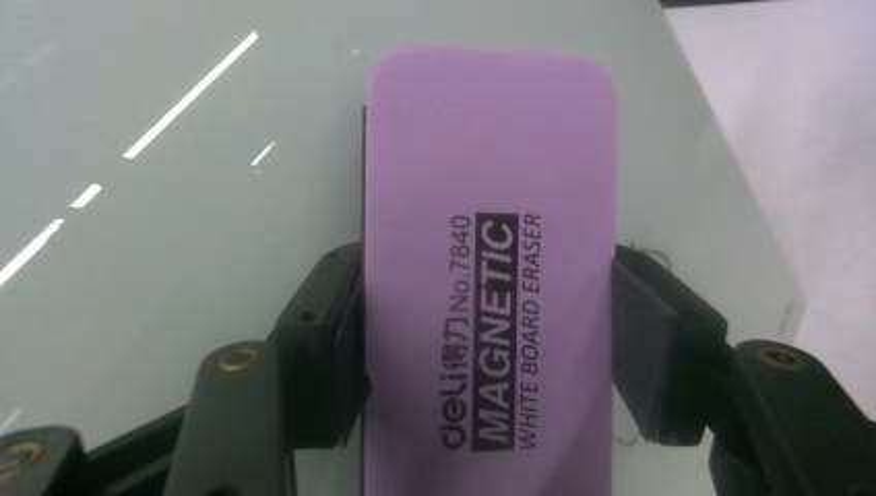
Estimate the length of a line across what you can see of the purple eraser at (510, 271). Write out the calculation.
Real span ≈ 4.7 cm
Endpoints: (364, 271), (608, 271)
Apparent span = 608 − 364 = 244 px
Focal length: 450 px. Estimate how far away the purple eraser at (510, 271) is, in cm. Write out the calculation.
Depth = focal length × real span ÷ apparent span = 450 × 4.7 ÷ 244 = 8.7 cm
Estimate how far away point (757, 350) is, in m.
0.066
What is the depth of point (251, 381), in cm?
6.2
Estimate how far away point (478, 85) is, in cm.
8.3
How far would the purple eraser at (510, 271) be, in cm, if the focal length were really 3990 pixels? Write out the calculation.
Depth = focal length × real span ÷ apparent span = 3990 × 4.7 ÷ 244 = 76.9 cm
